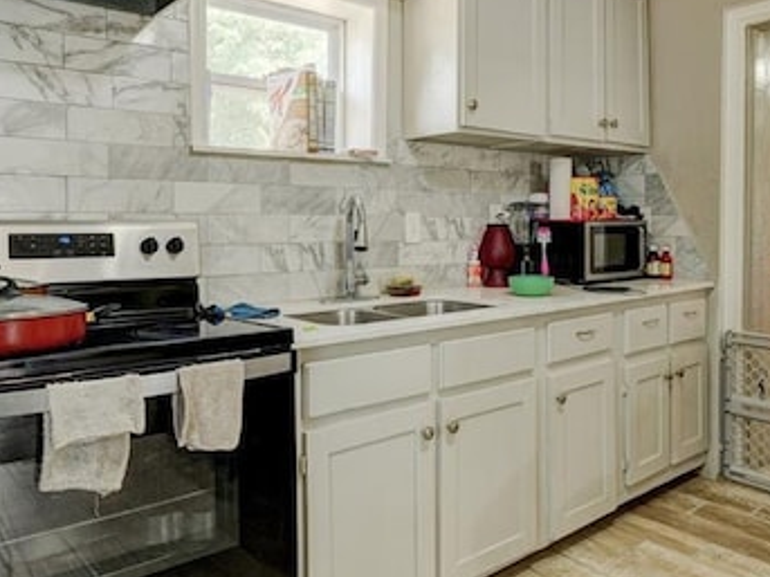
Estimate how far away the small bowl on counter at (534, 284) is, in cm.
254.3
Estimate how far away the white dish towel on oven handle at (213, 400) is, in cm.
135.8
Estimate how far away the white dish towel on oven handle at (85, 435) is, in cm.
119.7
